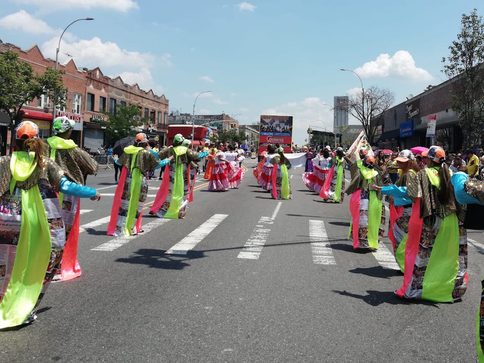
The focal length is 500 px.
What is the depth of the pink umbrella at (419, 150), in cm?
765.6
